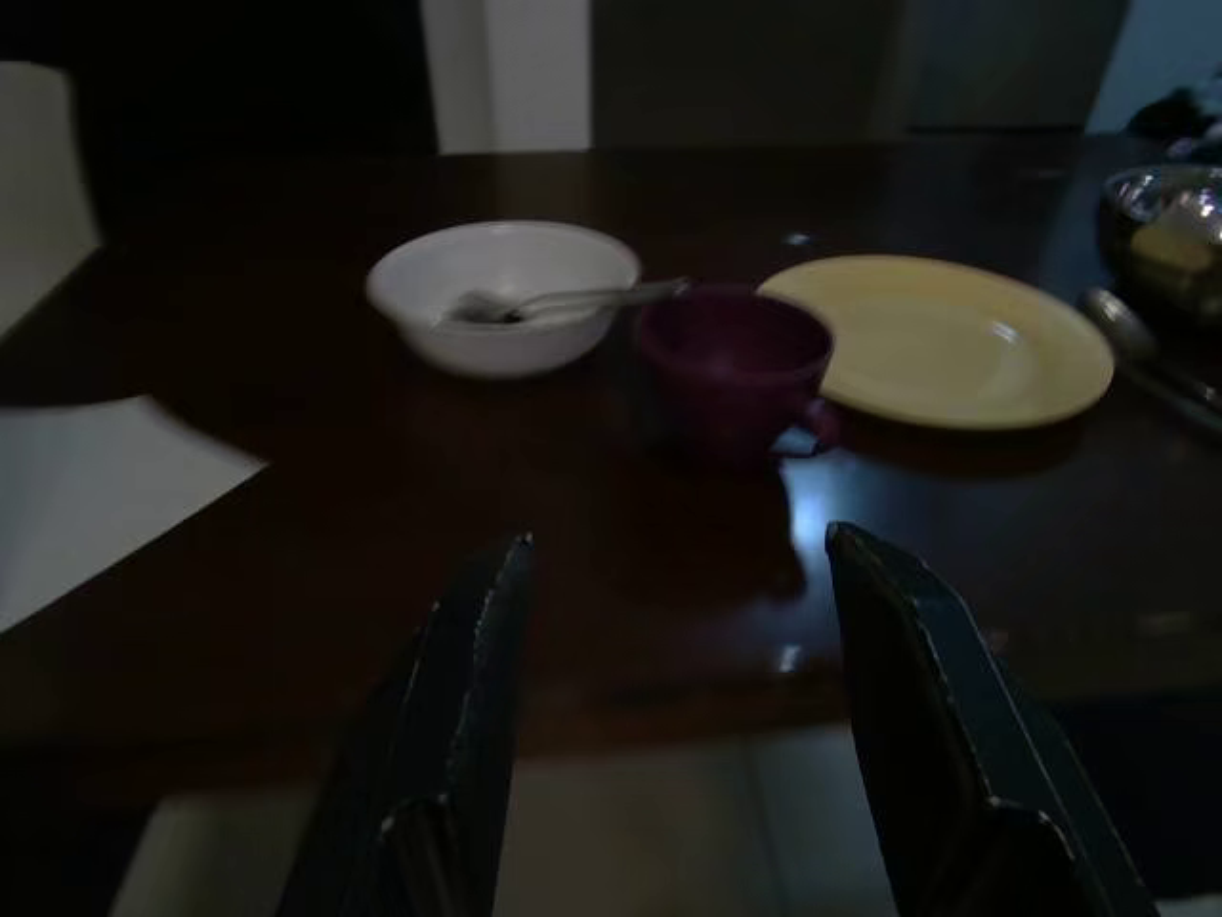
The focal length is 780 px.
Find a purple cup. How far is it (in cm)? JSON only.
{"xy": [736, 358], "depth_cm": 40.2}
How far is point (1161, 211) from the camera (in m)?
0.50
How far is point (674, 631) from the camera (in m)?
0.29
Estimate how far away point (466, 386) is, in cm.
42.6
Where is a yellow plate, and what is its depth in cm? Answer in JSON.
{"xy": [944, 344], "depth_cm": 47.0}
